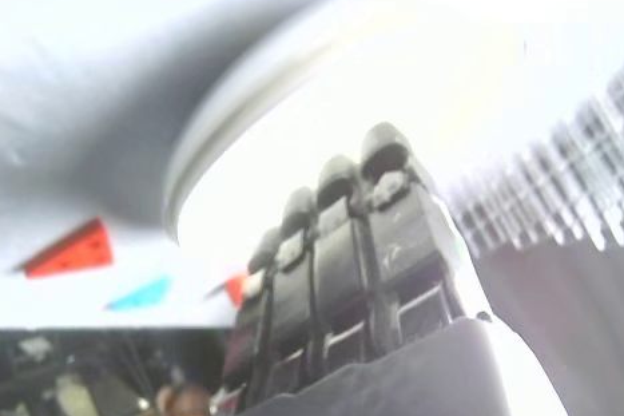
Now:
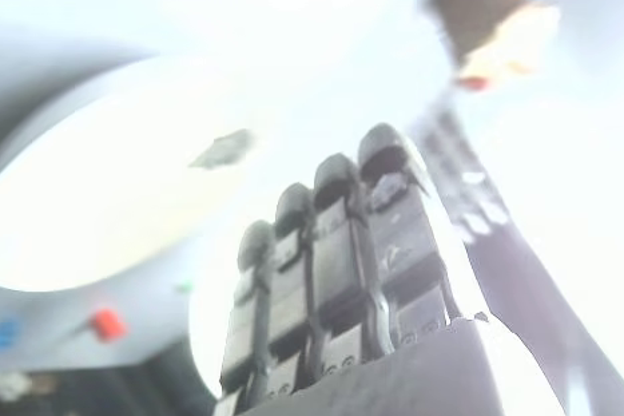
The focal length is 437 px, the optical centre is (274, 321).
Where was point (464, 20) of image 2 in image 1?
out of view
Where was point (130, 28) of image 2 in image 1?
out of view
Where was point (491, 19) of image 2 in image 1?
out of view
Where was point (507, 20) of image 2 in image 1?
out of view
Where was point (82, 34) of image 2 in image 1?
out of view
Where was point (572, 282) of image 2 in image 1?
out of view
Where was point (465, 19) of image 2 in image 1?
out of view
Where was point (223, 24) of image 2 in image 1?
out of view
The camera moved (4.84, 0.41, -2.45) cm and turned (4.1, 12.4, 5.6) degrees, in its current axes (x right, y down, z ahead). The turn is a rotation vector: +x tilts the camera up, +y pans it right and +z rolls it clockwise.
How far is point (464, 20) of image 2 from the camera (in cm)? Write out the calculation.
Match in image 1: out of view, so can't triangulate
Estimated depth ≈ 27.5 cm
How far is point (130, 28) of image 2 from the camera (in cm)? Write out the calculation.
Match in image 1: out of view, so can't triangulate
Estimated depth ≈ 18.2 cm
